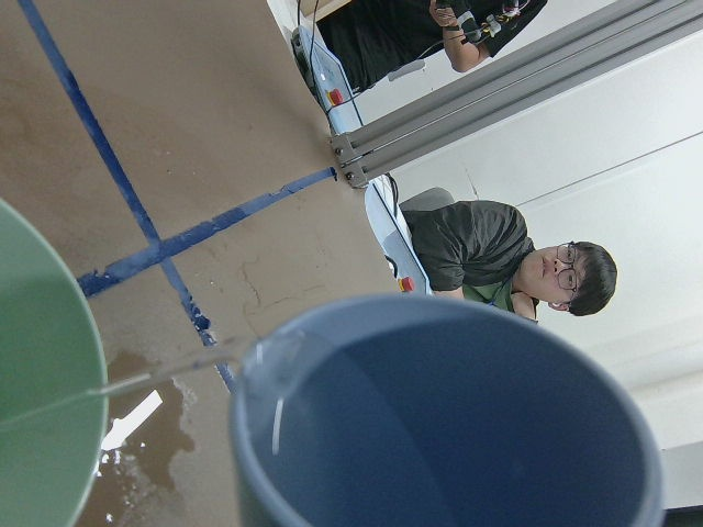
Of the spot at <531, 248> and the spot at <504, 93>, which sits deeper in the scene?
The spot at <531, 248>.
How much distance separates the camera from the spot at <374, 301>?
18.4 centimetres.
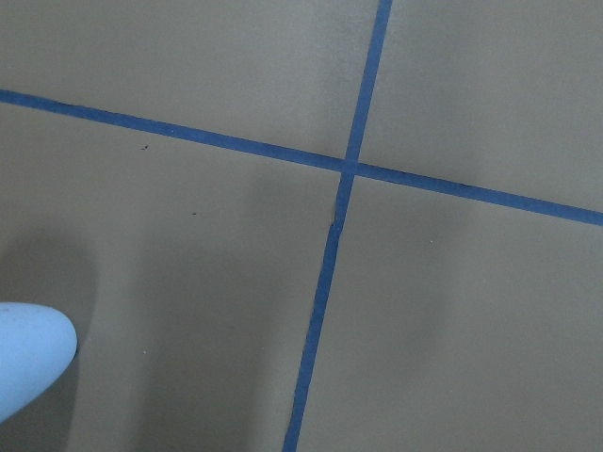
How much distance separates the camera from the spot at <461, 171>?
33.3 centimetres.
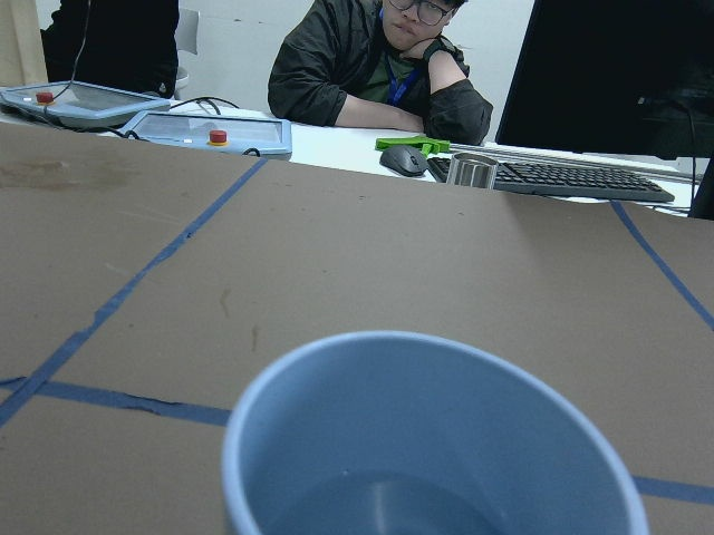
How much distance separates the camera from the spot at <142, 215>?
43.3 centimetres.
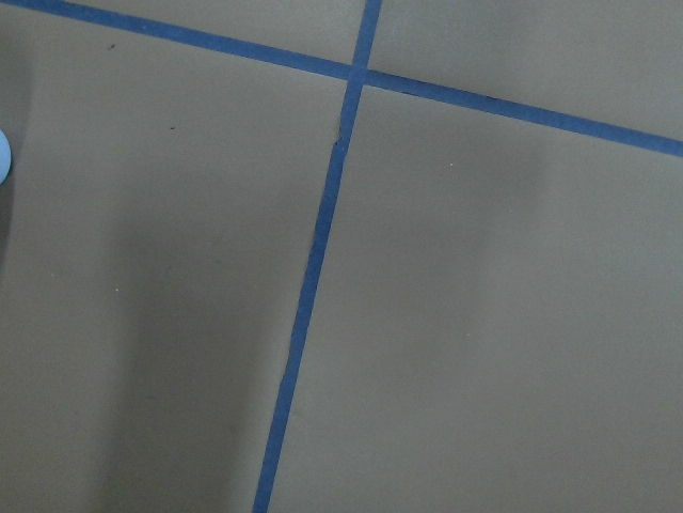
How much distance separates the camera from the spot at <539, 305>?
32.5 centimetres.
